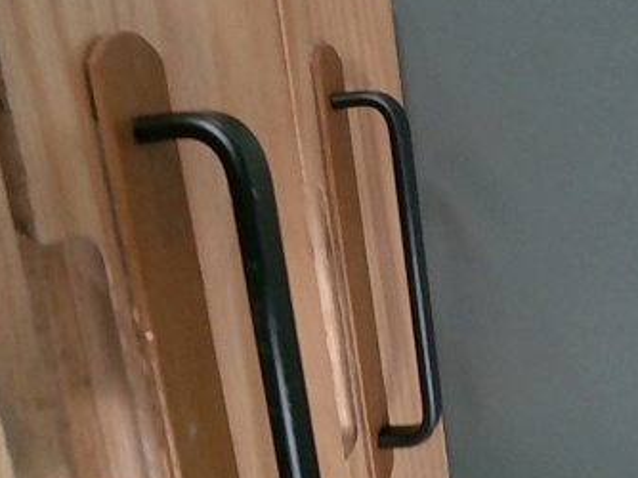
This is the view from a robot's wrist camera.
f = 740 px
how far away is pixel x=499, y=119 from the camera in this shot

~433 millimetres

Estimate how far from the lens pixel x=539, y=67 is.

~417 millimetres

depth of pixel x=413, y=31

~441 millimetres

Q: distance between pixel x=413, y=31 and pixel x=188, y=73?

~247 millimetres

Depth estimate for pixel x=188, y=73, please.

~226 millimetres

